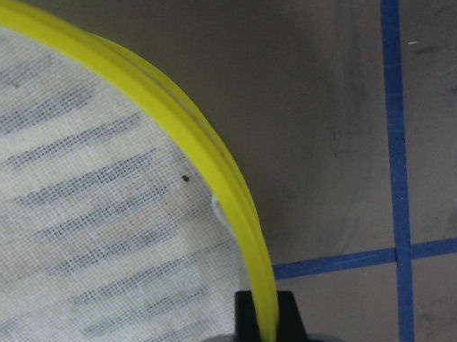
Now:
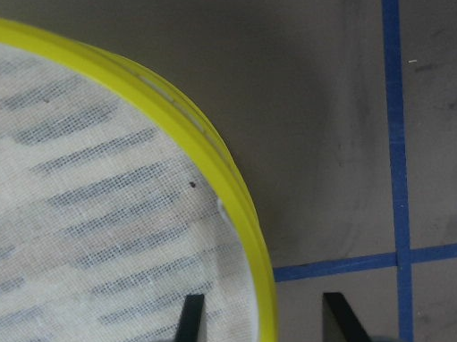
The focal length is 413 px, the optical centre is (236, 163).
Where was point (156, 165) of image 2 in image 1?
[144, 157]
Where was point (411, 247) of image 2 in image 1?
[412, 242]
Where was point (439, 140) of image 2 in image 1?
[440, 128]
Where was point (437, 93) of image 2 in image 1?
[438, 78]
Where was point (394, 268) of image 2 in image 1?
[394, 264]
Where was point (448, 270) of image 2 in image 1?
[450, 263]
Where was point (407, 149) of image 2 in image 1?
[407, 138]
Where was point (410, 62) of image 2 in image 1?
[410, 43]
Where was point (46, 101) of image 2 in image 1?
[16, 85]
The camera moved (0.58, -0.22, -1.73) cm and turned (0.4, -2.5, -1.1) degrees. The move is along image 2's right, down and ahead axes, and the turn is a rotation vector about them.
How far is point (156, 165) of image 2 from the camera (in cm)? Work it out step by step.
Same point in image 1: (144, 157)
Lens distortion: small
Corrected for the turn = (144, 157) rotated by (-0.4, 2.5, 1.1) degrees = (163, 158)
Parallax in x = 163 - 156 = 7 px, too small to triangulate
Depth by eye: about 16.2 cm
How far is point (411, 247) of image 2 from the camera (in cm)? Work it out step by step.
Same point in image 1: (412, 242)
Lens distortion: small
Corrected for the turn = (412, 242) rotated by (-0.4, 2.5, 1.1) degrees = (432, 250)
Parallax in x = 432 - 411 = 21 px
Pixels from centre = 432 - 236 = 196 px
Depth = (focal length * move right - pixels from centre * move ahead) / parallax = (413 * 0.58 - 196 * (-1.73)) / 21 = (239.54 - (-339.08)) / 21 = 578.62 / 21 = 27.6 cm
